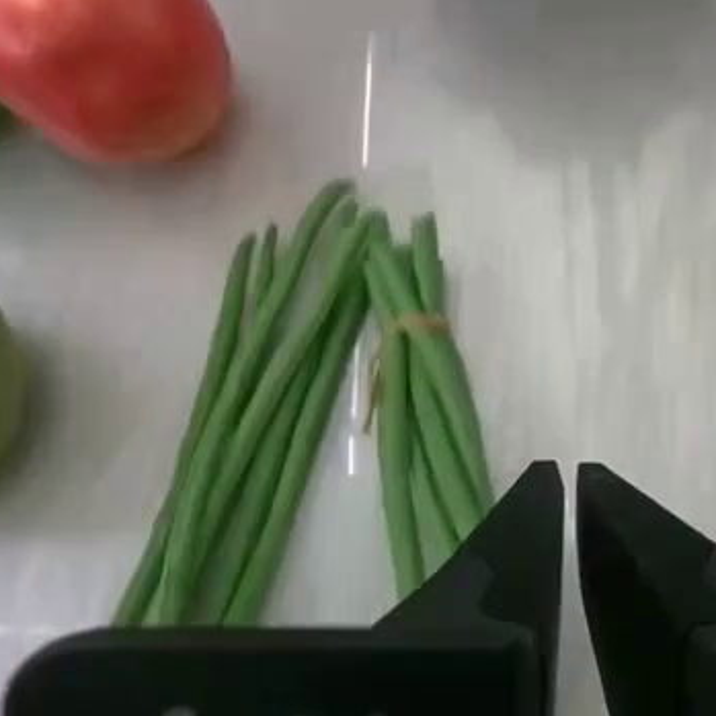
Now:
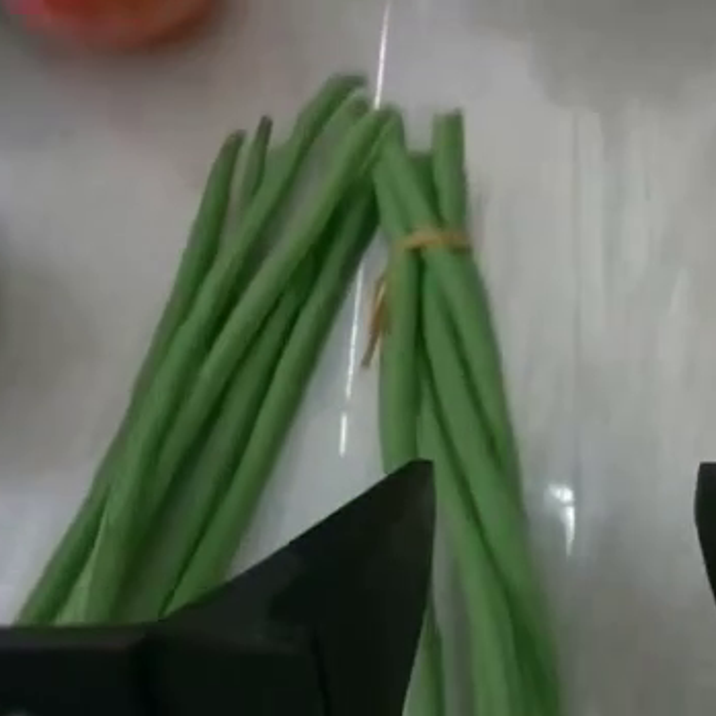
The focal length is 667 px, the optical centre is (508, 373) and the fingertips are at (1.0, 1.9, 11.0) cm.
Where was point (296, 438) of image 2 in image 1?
[311, 494]
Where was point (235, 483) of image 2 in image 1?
[265, 534]
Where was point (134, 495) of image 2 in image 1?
[189, 544]
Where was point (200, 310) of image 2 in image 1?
[226, 397]
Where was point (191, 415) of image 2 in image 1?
[226, 480]
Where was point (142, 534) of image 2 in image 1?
[194, 578]
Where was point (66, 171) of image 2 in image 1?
[110, 271]
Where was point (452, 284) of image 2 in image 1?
[433, 359]
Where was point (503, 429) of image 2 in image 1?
[480, 479]
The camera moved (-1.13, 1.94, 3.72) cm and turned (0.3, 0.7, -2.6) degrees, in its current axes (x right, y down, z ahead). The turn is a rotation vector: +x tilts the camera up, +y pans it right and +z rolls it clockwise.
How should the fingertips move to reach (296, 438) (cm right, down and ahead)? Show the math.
Match in image 1: (311, 494)
Lens distortion: small
Corrected for the turn = (311, 494) rotated by (-0.3, -0.7, 2.6) degrees = (297, 489)
Shift in y = 489 - 438 = 51 px
Pixels from centre = 489 - 373 = 116 px
Depth = (focal length * move down - pixels from centre * move ahead) / shift = (667 * 1.94 - 116 * 3.72) / 51 = (1293.98 - 431.52) / 51 = 862.46 / 51 = 16.9 cm
Right of the camera = (x - centre x) * depth / focal length = (296 - 508) * 16.9 / 667 = -5.4 cm
Down from the camera = (y - centre y) * depth / focal length = (438 - 373) * 16.9 / 667 = 1.6 cm
From the fingertips = (right, down, depth) - fingertips = (-5.4, 1.6, 16.9) - (1.0, 1.9, 11.0) = (-6.4, -0.3, 5.9) cm
Would closing now pinch that exact spot? no
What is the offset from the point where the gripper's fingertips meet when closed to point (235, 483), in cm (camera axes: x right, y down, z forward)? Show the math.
Match in image 1: (265, 534)
Lens distortion: small
Corrected for the turn = (265, 534) rotated by (-0.3, -0.7, 2.6) degrees = (248, 527)
Shift in y = 527 - 483 = 44 px
Pixels from centre = 527 - 373 = 154 px
Depth = (focal length * move down - pixels from centre * move ahead) / shift = (667 * 1.94 - 154 * 3.72) / 44 = (1293.98 - 572.88) / 44 = 721.1 / 44 = 16.4 cm
Right of the camera = (x - centre x) * depth / focal length = (235 - 508) * 16.4 / 667 = -6.7 cm
Down from the camera = (y - centre y) * depth / focal length = (483 - 373) * 16.4 / 667 = 2.7 cm
From the fingertips = (right, down, depth) - fingertips = (-6.7, 2.7, 16.4) - (1.0, 1.9, 11.0) = (-7.7, 0.8, 5.4) cm
Would closing now pinch that exact spot? no
